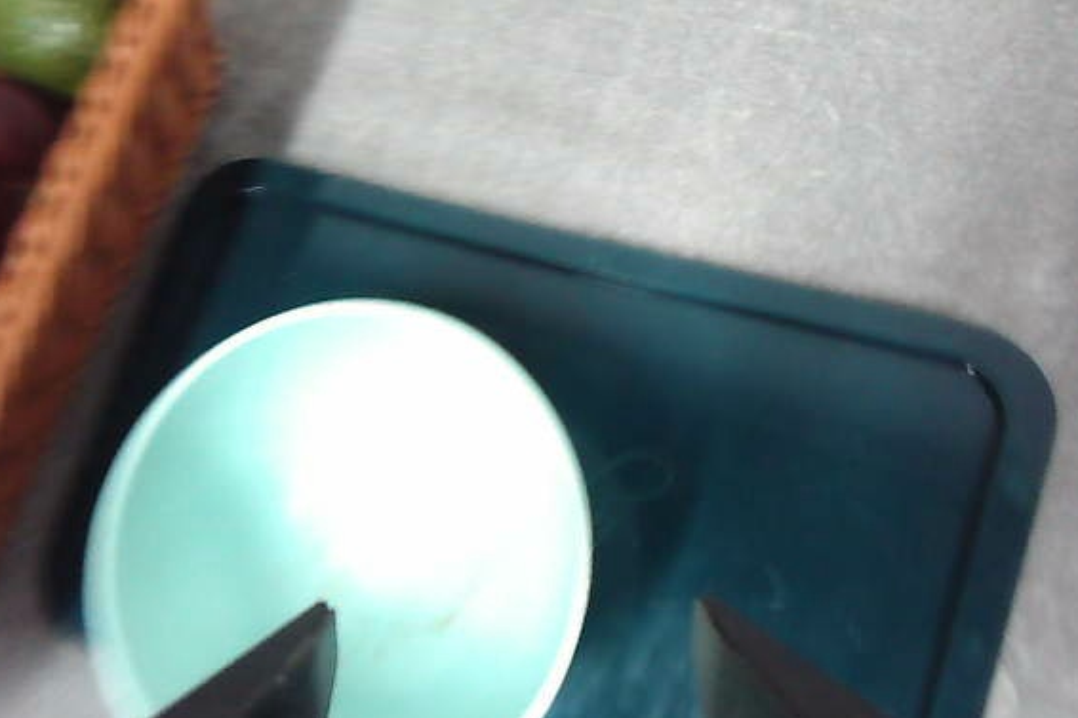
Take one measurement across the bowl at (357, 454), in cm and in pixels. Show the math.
True span ≈ 12.3 cm
Opposite edges: (141, 419), (548, 700)
Apparent span = √((548 - 141)² + (700 - 419)²) = 495 px
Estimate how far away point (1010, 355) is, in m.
0.224
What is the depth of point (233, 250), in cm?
28.5
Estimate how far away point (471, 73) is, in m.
0.281
